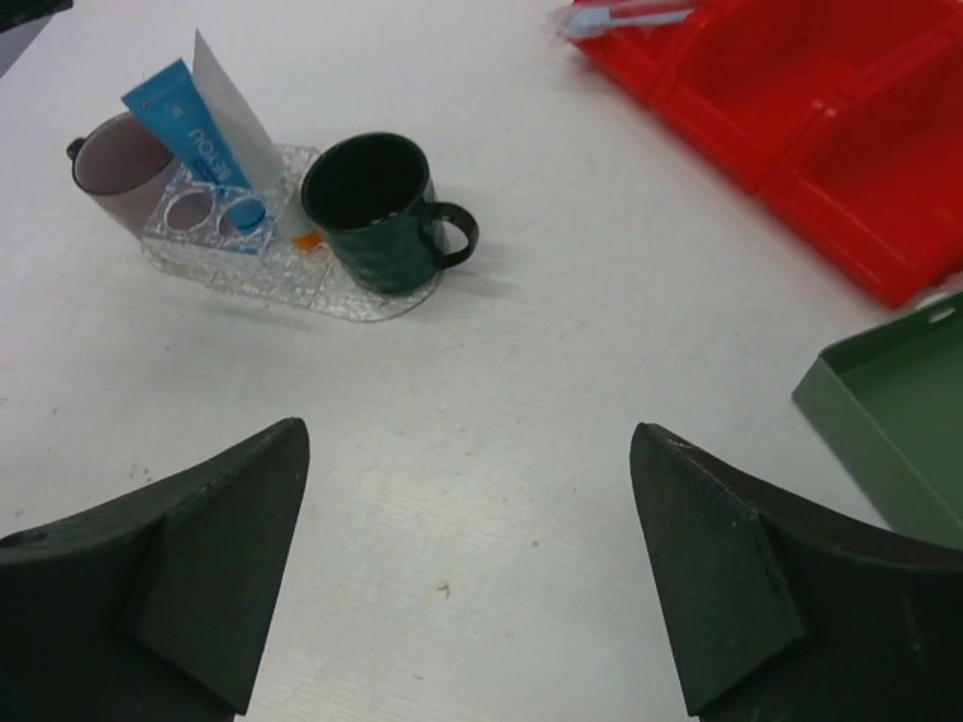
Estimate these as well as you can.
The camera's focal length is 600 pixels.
I need the approach-axis distance from the fingertips to the dark green mug. Answer in cm. Return JSON. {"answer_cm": 30.2}
Figure out the distance from the fingertips to the tray near (880, 394). Answer in cm. Return JSON. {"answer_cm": 33.0}
you're the gripper. is the blue tube less than 10 cm from your fingertips? Return JSON. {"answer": false}
So is the dark green mug left of the fingers, or right of them? Return JSON. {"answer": "left"}
